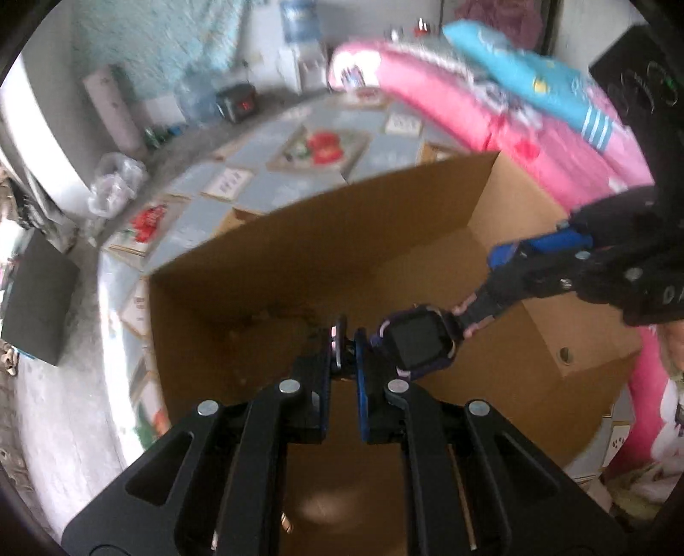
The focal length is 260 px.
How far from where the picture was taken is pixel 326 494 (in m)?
0.160

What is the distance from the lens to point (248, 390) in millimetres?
203

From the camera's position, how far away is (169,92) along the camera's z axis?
3.797 ft

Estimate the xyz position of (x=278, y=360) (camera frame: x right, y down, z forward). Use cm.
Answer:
(-5.7, 7.7, 21.8)

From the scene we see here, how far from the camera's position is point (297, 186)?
330 mm

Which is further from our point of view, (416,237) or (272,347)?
(416,237)

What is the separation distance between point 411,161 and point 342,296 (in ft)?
0.746

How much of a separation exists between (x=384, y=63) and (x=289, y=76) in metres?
1.375

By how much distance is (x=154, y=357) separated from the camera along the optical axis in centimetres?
11.0

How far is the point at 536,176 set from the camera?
316mm

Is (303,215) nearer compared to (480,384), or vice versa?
(303,215)

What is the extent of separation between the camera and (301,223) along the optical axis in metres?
0.174

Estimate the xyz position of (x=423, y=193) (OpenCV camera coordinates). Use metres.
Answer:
(0.066, -0.065, 0.204)

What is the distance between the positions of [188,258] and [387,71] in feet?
2.090

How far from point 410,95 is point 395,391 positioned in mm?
600

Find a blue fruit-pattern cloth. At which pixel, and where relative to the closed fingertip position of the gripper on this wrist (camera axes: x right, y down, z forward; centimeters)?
[316,146], offset (-4.1, -23.2, 24.5)

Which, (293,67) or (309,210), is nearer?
(309,210)

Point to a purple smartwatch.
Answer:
(421,342)

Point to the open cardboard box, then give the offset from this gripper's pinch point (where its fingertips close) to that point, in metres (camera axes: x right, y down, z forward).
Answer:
(265, 274), offset (-0.061, -0.034, 0.069)

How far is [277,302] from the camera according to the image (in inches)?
9.35
